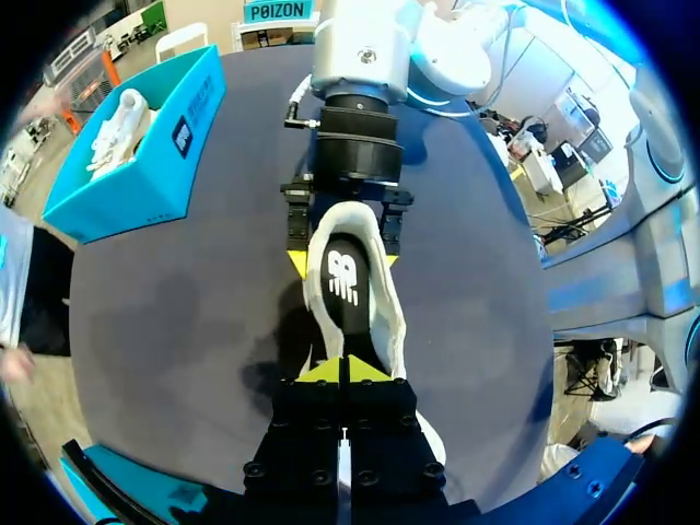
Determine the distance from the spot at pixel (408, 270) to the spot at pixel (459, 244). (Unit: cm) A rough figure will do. Approximately 11 cm.
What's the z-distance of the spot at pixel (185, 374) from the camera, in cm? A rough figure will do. Maybe 22 cm.
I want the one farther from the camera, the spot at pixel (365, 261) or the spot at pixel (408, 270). The spot at pixel (408, 270), I'd say.
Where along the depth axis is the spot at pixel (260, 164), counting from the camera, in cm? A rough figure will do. The depth is 32 cm.
